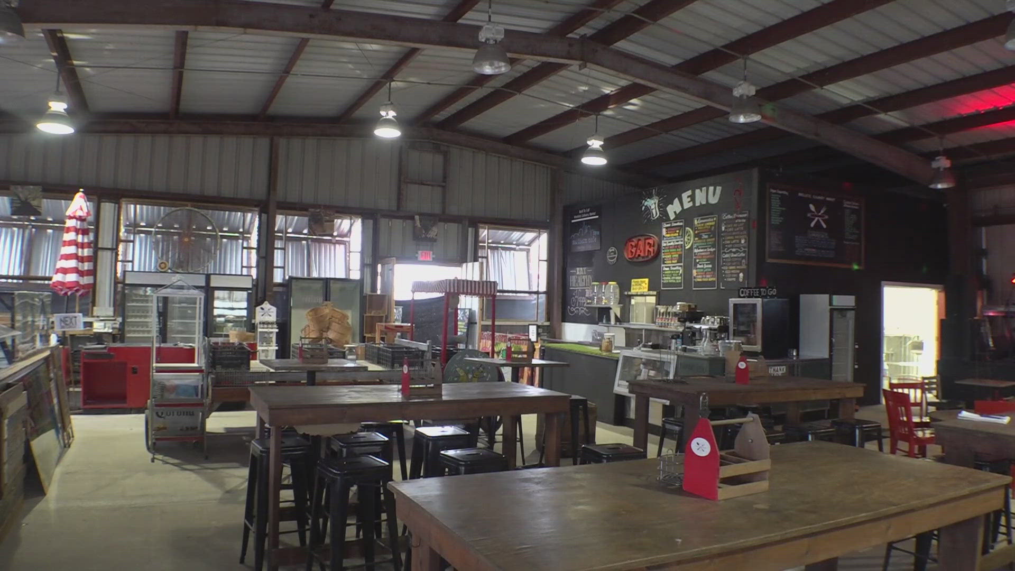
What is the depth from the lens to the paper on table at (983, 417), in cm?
414.8
